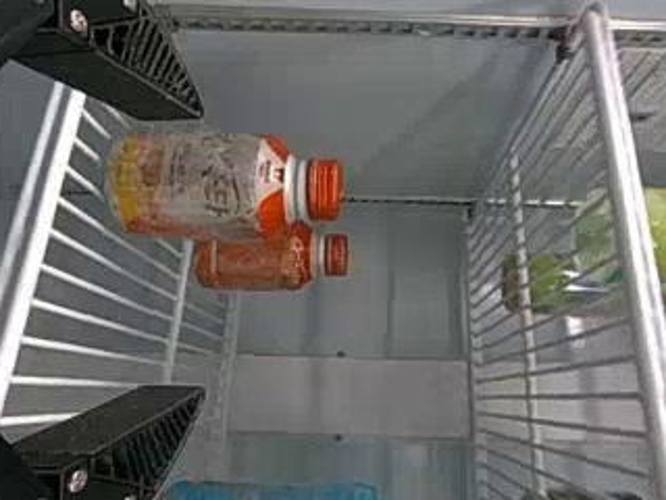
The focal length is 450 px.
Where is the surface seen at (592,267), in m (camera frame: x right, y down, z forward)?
(0.145, 0.010, 0.241)

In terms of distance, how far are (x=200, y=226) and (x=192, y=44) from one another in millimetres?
145

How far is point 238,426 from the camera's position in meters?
0.509

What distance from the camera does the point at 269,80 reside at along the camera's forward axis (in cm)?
35.7

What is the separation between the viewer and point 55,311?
0.227 meters

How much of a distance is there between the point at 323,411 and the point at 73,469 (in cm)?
40.6

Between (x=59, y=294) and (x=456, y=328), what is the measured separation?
0.470 meters

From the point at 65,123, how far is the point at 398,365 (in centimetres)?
40.3

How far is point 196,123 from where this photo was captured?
0.407m

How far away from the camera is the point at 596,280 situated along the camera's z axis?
0.796 ft

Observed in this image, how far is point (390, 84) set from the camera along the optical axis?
0.350 metres

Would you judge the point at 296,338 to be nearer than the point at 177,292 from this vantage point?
No

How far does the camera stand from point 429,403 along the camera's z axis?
0.503 metres

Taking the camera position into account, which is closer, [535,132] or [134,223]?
[134,223]

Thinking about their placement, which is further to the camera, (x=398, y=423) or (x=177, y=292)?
(x=398, y=423)

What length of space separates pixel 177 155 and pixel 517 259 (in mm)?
274

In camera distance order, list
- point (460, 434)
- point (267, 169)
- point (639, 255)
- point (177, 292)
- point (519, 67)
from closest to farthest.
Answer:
1. point (639, 255)
2. point (267, 169)
3. point (519, 67)
4. point (177, 292)
5. point (460, 434)

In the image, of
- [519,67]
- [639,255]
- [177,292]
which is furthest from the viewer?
[177,292]

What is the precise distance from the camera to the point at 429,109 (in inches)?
14.90

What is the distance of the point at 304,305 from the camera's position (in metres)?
0.557

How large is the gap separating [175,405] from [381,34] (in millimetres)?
257

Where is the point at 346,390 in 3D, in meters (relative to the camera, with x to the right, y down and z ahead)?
(0.016, 0.159, 0.513)

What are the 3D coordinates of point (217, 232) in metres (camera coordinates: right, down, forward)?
(-0.066, -0.010, 0.266)
